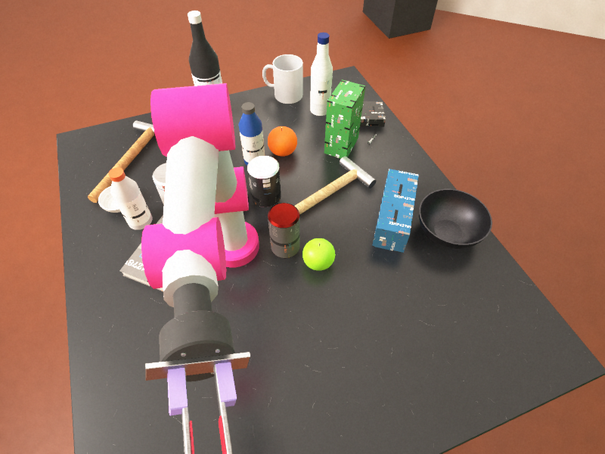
The camera is separated from the point at column 300, row 101 by 1270 millimetres.
Of the two, the point at column 138, row 85 and the box seen at column 396, row 211, the farther is the point at column 138, row 85.
Of the bottle seen at column 129, row 200 and the hammer seen at column 126, row 157, the one with the larger depth is the hammer.
Of the point at column 252, row 63 and the point at column 218, row 94, the shallower in depth is the point at column 218, row 94.
